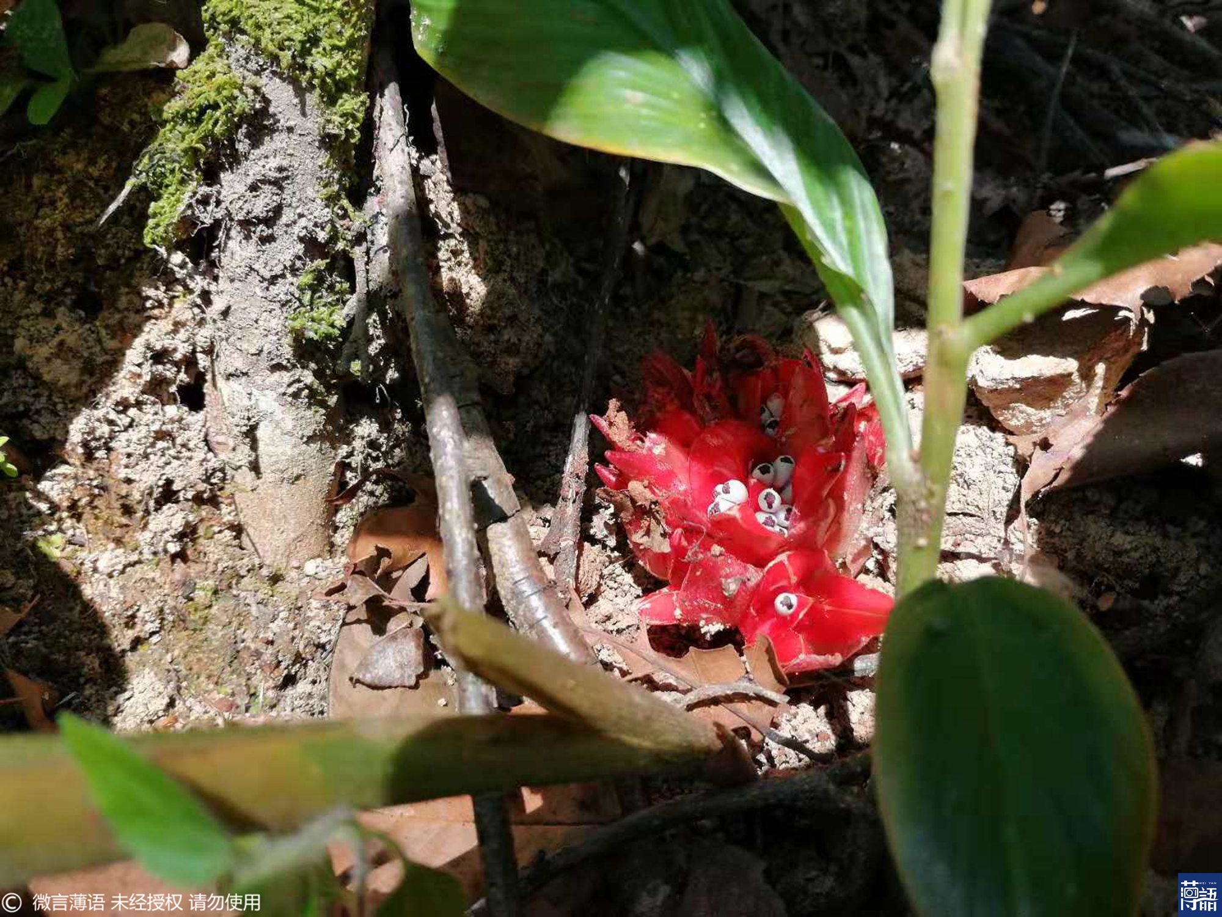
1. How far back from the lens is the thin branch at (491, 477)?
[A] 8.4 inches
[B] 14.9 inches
[B] 14.9 inches
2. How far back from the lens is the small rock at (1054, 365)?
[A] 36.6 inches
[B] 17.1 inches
[B] 17.1 inches
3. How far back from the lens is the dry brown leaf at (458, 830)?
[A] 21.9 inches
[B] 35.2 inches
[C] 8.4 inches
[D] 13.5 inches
[D] 13.5 inches
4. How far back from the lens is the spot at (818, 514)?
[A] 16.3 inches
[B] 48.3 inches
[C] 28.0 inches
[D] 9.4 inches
[A] 16.3 inches
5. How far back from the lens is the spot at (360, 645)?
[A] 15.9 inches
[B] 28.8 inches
[A] 15.9 inches
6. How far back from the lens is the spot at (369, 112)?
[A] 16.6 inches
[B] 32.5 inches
[A] 16.6 inches
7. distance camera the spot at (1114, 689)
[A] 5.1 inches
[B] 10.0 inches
[B] 10.0 inches
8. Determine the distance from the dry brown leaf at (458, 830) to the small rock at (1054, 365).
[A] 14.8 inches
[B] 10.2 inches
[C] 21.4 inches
[B] 10.2 inches
